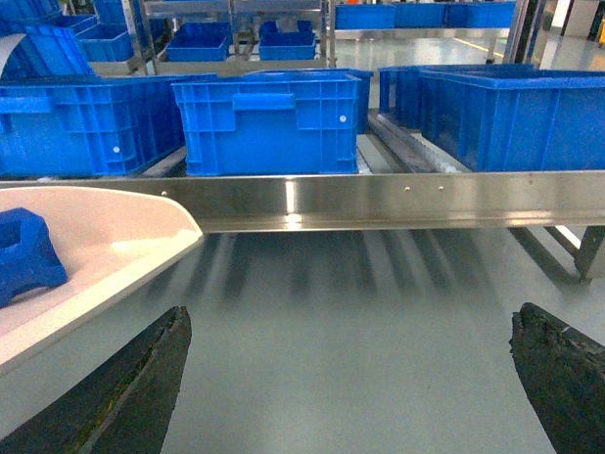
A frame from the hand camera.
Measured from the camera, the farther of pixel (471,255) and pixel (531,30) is pixel (531,30).
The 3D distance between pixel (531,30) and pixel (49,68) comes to 1.53 metres.
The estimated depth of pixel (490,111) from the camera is 0.66 metres.
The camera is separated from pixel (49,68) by 1.24 metres.
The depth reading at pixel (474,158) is 0.74 metres.
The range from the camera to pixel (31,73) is 1.15 metres.
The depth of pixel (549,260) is 1.01 metres.
